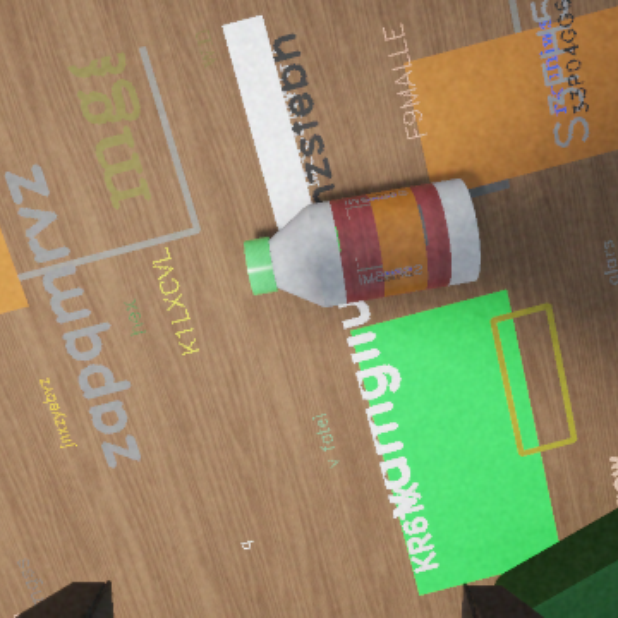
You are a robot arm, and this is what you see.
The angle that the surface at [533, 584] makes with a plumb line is 0°.
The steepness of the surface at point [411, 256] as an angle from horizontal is 9°.
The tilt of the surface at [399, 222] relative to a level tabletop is 29°.
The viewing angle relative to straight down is 13°.
